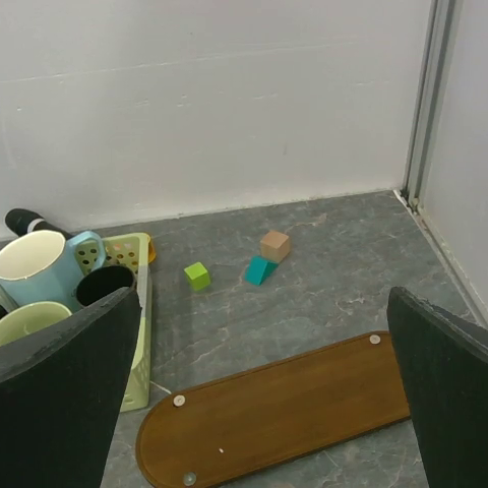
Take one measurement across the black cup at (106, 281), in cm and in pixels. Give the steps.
True size ≈ 6.4 cm
Edge pixels: (77, 293), (131, 272)
Apparent size = √((131 − 77)² + (293 − 272)²) = 58 px
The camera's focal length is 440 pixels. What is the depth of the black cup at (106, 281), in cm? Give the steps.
Distance = focal length × true size ÷ apparent size = 440 × 6.4 ÷ 58 = 48.6 cm
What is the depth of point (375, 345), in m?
0.474
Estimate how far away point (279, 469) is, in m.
0.409
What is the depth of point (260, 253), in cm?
63.7
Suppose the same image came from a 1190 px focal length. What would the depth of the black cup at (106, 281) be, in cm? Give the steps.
Distance = focal length × true size ÷ apparent size = 1190 × 6.4 ÷ 58 = 131.3 cm
